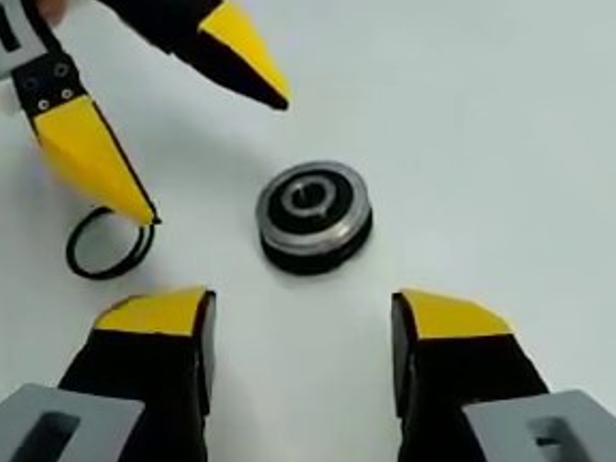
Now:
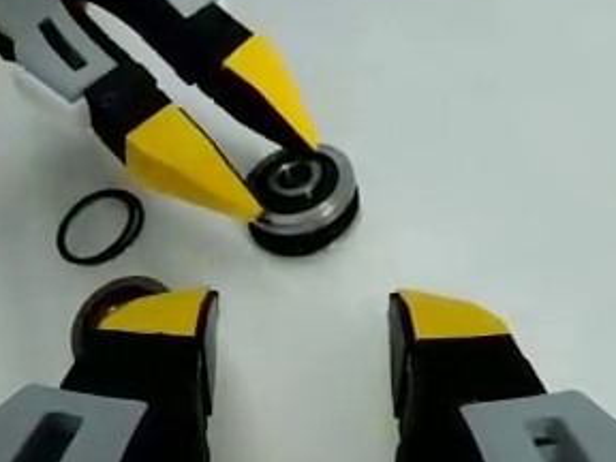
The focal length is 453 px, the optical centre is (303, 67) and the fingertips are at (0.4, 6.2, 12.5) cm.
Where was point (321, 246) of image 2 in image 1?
[333, 265]
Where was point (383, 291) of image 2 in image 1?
[387, 293]
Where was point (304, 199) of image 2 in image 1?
[319, 220]
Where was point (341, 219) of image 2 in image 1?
[355, 239]
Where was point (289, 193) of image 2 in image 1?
[303, 213]
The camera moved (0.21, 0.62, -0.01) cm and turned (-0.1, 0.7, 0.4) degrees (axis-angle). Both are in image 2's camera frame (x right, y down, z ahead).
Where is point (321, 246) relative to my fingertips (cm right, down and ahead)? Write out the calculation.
In image 1: (333, 265)
Lens distortion: too large to triangulate
Estimated depth ≈ 15.1 cm
Right of the camera ≈ 0.6 cm
Down from the camera ≈ 6.3 cm
Offset = (right, down, depth) − fingertips = (0.6, 6.3, 15.1) − (0.4, 6.2, 12.5) = (0.2, 0.1, 2.6) cm
Between the fingers? no
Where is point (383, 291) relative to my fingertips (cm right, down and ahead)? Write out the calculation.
In image 1: (387, 293)
Lens distortion: too large to triangulate
Estimated depth ≈ 13.2 cm
Right of the camera ≈ 2.6 cm
Down from the camera ≈ 7.3 cm
Offset = (right, down, depth) − fingertips = (2.6, 7.3, 13.2) − (0.4, 6.2, 12.5) = (2.2, 1.1, 0.7) cm
Between the fingers? maybe
